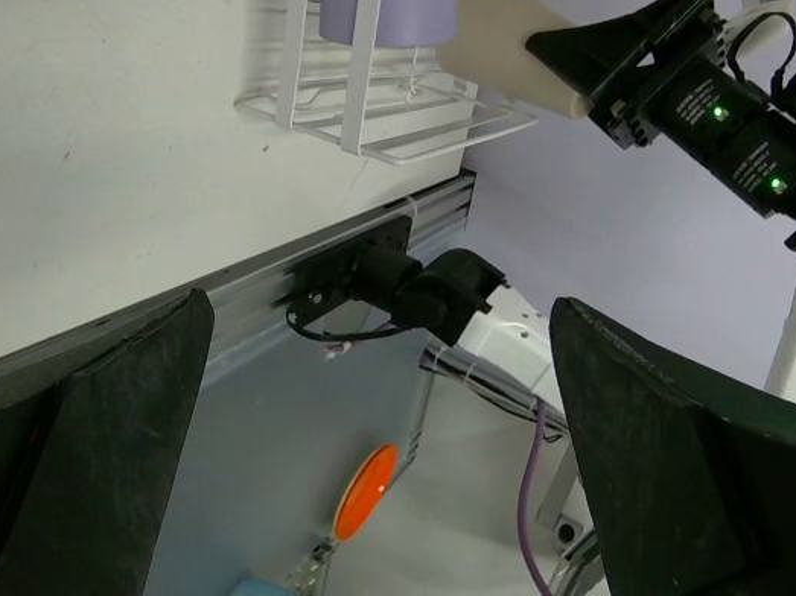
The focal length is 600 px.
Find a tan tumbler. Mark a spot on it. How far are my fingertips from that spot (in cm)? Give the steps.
Where the fingertips would meet: pixel (378, 305), depth ≈ 14.9 cm
Tan tumbler: pixel (504, 41), depth ≈ 46.3 cm
Forward = object depth - fingertip depth = 46.3 - 14.9 = 31.4 cm
Right of the fingertips ≈ 8.5 cm
Down from the fingertips ≈ -16.8 cm
Total distance = √(forward² + right² + down²) = √(31.4² + 8.5² + (-16.8)²) = 36.6 cm
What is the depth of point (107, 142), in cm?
33.5
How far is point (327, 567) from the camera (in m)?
0.88
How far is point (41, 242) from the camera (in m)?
0.32
